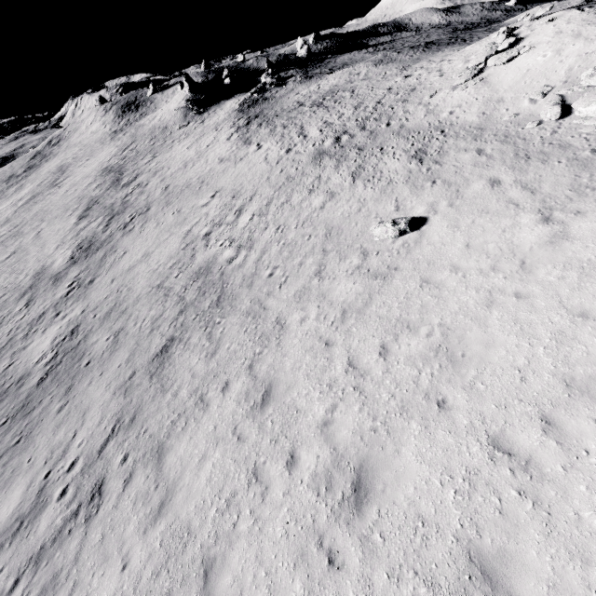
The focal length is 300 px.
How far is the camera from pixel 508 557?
201 inches

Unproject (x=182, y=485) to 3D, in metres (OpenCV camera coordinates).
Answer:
(-3.46, 5.64, 8.96)

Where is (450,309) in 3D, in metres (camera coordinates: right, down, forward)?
(4.81, 0.37, 9.42)

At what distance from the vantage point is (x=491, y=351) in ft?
25.8

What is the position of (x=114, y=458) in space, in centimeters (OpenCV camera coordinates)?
(-659, 575, 1067)

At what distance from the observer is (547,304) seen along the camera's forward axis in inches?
320

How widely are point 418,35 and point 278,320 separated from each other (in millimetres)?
93006

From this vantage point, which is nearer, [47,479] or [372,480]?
[372,480]

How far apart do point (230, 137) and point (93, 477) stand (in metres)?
35.0

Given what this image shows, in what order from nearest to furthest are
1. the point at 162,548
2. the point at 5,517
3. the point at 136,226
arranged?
1. the point at 162,548
2. the point at 5,517
3. the point at 136,226

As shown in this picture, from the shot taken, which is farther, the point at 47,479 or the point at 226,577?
the point at 47,479

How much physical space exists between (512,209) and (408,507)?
36.0 ft

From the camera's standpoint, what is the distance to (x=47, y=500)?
404 inches

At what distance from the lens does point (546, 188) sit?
37.4 feet

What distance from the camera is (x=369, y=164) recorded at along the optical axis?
18.8 meters

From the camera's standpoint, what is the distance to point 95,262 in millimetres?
23516

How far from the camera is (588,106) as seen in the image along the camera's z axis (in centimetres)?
1308

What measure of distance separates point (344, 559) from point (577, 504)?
4386mm

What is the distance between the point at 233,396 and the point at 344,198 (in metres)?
12.5

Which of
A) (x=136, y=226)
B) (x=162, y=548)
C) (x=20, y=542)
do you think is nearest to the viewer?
(x=162, y=548)

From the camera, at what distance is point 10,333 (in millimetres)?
19609

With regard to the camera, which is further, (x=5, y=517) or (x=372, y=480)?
(x=5, y=517)

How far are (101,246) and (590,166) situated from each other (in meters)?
31.0
